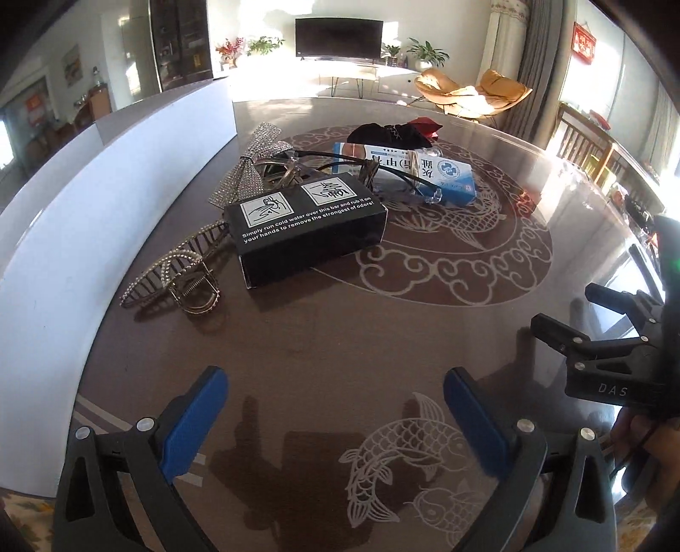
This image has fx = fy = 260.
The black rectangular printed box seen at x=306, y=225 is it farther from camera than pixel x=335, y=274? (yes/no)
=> no
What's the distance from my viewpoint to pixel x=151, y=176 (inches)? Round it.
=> 8 in
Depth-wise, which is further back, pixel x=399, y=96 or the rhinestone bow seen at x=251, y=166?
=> pixel x=399, y=96
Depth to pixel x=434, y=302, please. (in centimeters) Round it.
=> 17 cm
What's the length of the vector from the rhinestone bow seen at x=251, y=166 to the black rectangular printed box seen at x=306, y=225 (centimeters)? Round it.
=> 8 cm
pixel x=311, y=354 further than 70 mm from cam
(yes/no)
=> yes
